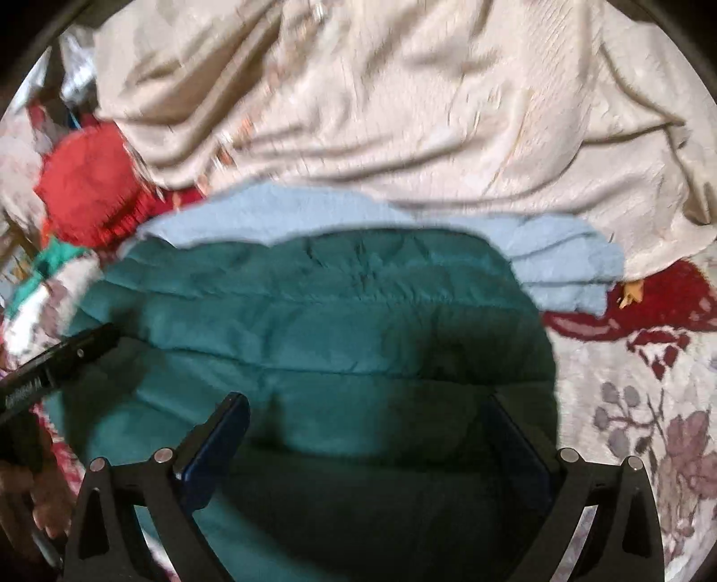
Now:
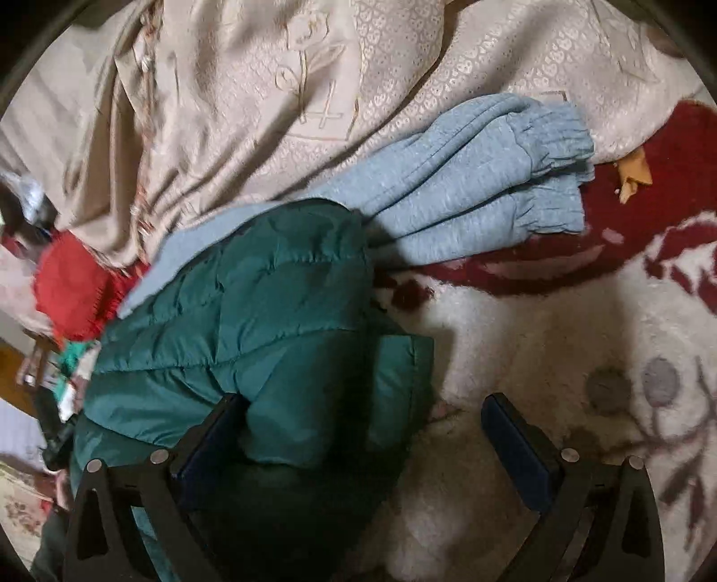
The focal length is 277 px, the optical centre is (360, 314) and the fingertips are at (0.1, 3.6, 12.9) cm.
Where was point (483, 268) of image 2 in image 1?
[555, 320]
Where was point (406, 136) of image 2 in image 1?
[517, 215]
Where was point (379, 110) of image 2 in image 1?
[511, 189]
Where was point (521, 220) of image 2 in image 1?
[577, 300]
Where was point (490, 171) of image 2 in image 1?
[572, 267]
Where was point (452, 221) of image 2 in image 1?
[545, 287]
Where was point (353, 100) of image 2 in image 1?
[494, 170]
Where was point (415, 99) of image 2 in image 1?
[534, 195]
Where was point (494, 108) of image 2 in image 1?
[582, 229]
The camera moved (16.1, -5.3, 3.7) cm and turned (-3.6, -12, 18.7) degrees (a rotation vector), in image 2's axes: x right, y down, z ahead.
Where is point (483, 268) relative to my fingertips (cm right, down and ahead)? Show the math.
Match in image 1: (555, 320)
Lens distortion: too large to triangulate
Depth ≈ 15.0 cm
Right of the camera ≈ 7.2 cm
Down from the camera ≈ -2.7 cm
Offset = (right, down, depth) - fingertips = (7.2, -2.7, 15.0) - (0.1, 3.6, 12.9) = (7.1, -6.3, 2.1) cm
If I closed now, would that point be between the fingertips? no
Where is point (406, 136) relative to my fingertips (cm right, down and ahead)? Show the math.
Match in image 1: (517, 215)
Lens distortion: too large to triangulate
Depth ≈ 20.4 cm
Right of the camera ≈ 4.0 cm
Down from the camera ≈ -15.7 cm
Offset = (right, down, depth) - fingertips = (4.0, -15.7, 20.4) - (0.1, 3.6, 12.9) = (3.9, -19.3, 7.5) cm
If I closed now, would that point be between the fingertips? no
